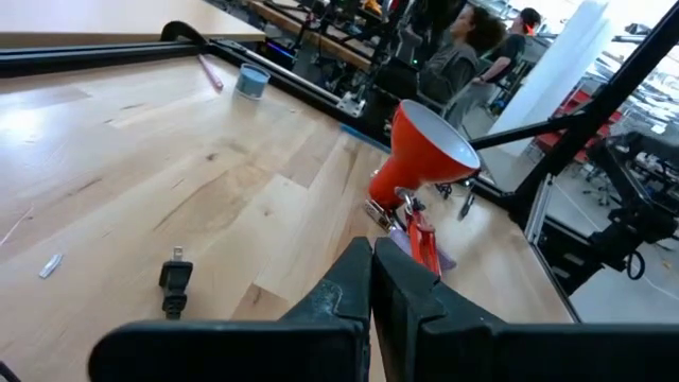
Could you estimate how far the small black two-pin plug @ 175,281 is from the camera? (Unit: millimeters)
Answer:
About 235 millimeters from the camera.
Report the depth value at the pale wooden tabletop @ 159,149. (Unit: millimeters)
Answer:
Somewhere near 371 millimeters.
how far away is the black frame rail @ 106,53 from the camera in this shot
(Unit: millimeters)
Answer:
Roughly 468 millimeters.
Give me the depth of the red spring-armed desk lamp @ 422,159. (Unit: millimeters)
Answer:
Its depth is about 437 millimeters.
